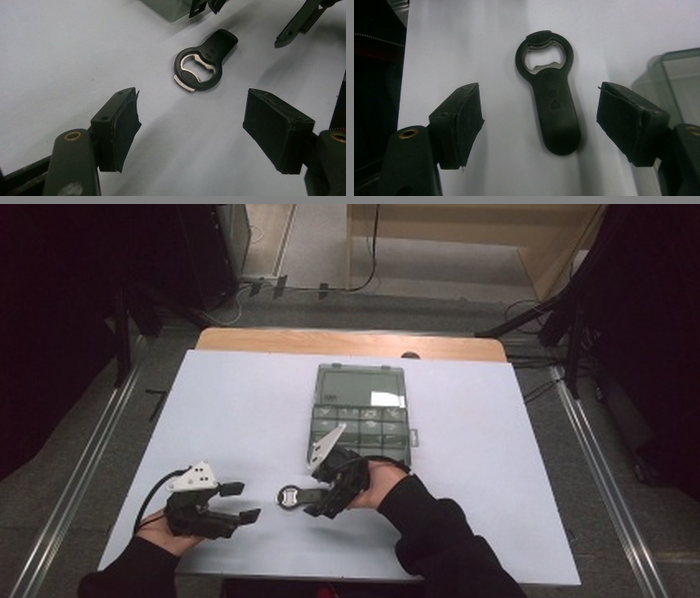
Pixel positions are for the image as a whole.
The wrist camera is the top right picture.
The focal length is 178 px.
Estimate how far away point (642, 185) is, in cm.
11.3
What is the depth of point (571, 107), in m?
0.13
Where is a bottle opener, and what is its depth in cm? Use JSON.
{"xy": [551, 101], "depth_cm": 12.9}
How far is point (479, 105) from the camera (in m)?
0.10
